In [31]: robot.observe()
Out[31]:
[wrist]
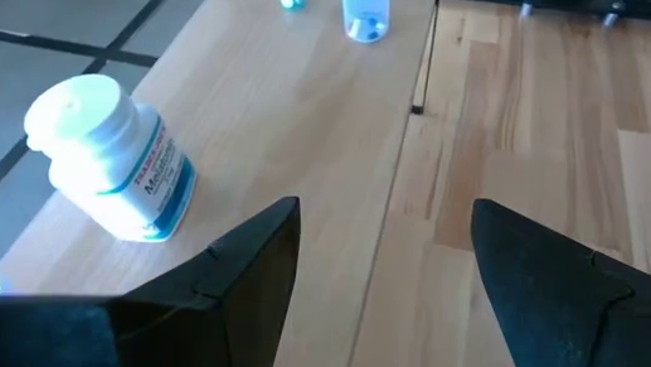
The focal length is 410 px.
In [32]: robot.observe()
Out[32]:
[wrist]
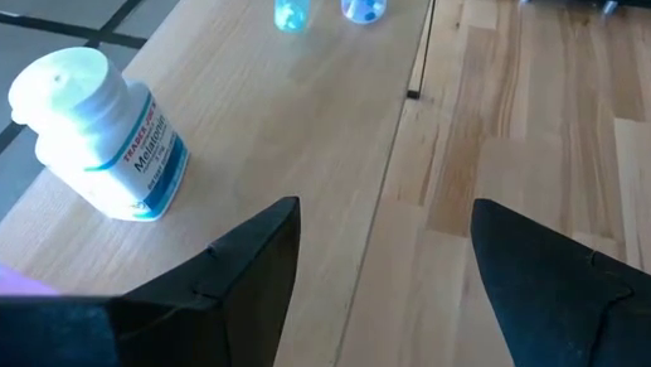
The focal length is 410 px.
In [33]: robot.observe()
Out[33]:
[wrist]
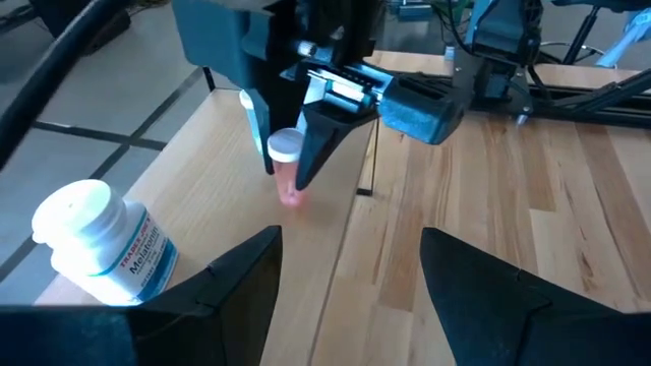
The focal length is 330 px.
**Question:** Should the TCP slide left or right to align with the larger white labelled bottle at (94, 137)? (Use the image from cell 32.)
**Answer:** left

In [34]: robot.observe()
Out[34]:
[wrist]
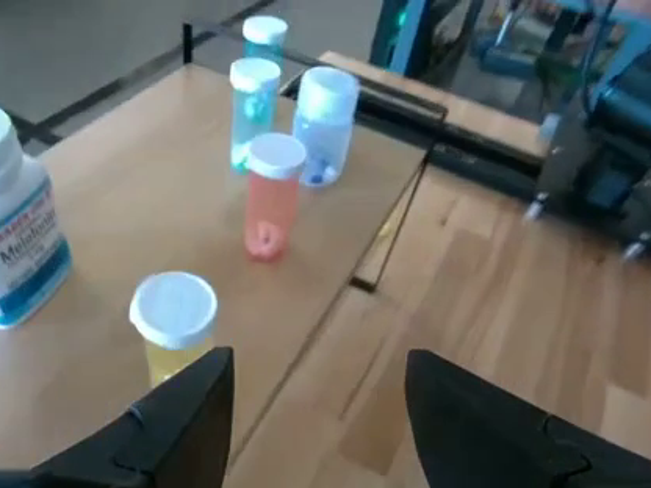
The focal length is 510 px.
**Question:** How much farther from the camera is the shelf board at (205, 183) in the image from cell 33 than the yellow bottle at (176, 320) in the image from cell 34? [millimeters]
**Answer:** 134mm

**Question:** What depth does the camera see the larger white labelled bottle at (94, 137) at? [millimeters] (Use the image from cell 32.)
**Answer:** 168mm

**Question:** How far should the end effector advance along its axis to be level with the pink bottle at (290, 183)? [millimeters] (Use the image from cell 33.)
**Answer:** 139mm

